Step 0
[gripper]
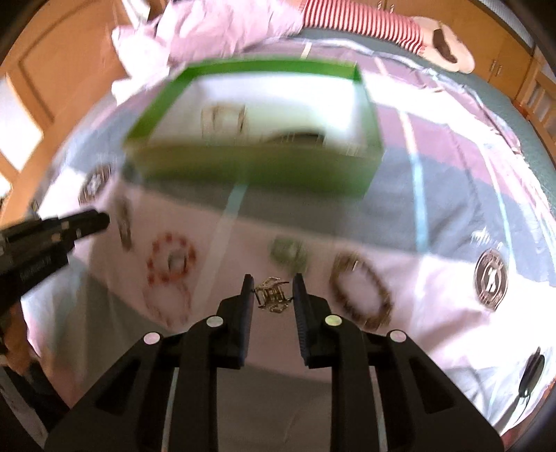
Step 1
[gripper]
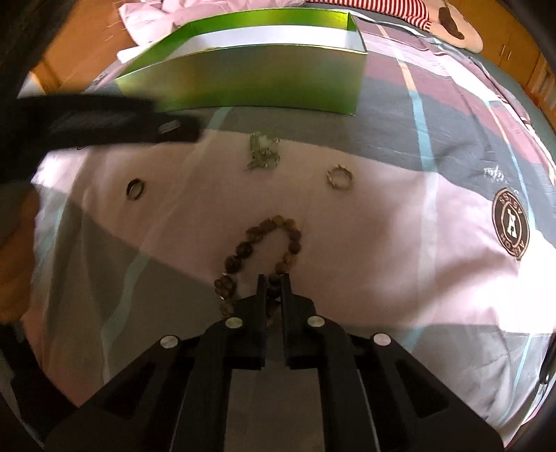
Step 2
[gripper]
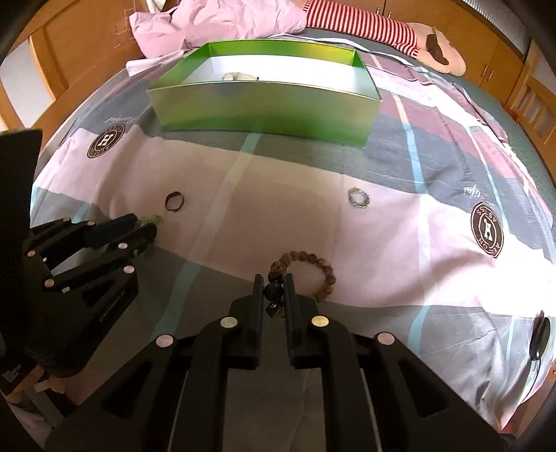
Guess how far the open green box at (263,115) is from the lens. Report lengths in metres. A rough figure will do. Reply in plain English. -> The estimated depth of the open green box at (263,115) from the camera is 0.22 metres.
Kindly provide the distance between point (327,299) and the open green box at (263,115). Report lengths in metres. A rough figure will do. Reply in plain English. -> Between point (327,299) and the open green box at (263,115), the distance is 0.20 metres.
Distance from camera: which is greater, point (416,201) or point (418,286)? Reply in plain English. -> Between point (416,201) and point (418,286), the object deeper in the scene is point (416,201).
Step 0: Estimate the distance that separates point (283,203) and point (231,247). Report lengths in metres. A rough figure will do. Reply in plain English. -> The distance separating point (283,203) and point (231,247) is roughly 0.07 metres.
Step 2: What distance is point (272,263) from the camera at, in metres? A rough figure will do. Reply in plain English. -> The image puts point (272,263) at a depth of 0.17 metres.
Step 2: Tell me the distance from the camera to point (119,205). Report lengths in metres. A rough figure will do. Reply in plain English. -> Looking through the camera, point (119,205) is about 0.20 metres away.
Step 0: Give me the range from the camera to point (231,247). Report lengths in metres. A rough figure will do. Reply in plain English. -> Point (231,247) is at a depth of 0.21 metres.
